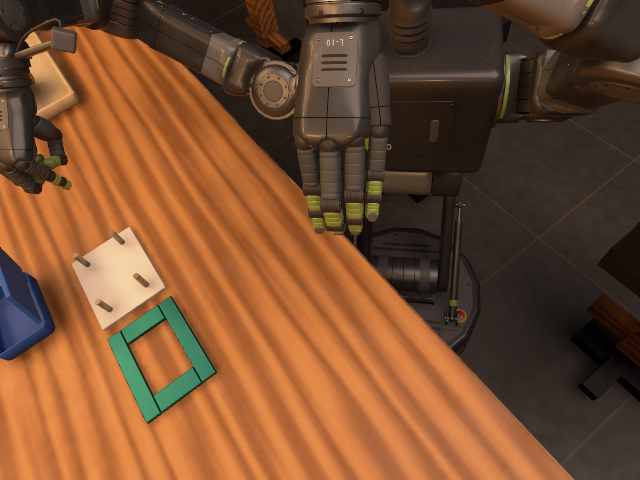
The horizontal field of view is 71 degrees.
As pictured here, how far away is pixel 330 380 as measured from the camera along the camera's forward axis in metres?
0.646

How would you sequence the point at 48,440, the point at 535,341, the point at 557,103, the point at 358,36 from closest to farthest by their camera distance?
1. the point at 358,36
2. the point at 557,103
3. the point at 48,440
4. the point at 535,341

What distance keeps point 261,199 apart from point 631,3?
1.984 feet

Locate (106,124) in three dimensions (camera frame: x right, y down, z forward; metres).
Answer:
(-0.475, -0.257, 0.996)

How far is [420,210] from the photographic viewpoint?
6.538 ft

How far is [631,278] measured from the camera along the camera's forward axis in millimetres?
948

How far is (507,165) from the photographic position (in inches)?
80.49

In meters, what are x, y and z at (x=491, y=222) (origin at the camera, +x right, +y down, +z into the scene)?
(0.732, -0.075, 1.912)

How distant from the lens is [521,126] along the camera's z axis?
2.144 metres

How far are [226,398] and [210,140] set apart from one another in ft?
1.707

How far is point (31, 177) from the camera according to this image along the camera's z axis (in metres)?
0.617

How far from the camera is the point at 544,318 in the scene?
5.510 ft

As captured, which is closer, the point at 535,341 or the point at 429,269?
the point at 429,269

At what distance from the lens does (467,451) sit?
0.576 meters

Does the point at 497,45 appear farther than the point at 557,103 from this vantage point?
Yes

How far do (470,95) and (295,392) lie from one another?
0.513m

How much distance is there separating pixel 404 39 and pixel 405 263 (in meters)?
0.905

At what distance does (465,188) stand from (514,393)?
35.07 inches

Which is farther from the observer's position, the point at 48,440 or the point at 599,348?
the point at 599,348

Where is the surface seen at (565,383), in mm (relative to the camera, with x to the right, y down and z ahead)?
(854, 499, 1559)

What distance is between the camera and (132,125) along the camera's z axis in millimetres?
981

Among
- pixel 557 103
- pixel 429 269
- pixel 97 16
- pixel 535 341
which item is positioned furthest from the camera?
pixel 535 341

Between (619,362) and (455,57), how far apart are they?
1.319 m
